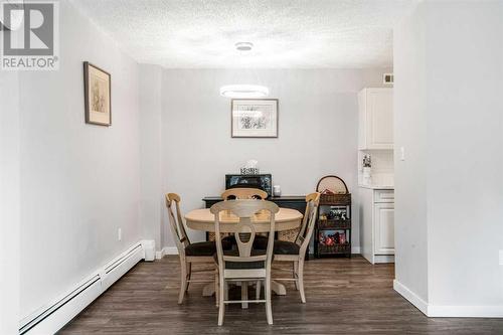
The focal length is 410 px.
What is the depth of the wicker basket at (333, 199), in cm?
518.0
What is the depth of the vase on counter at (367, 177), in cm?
526.6
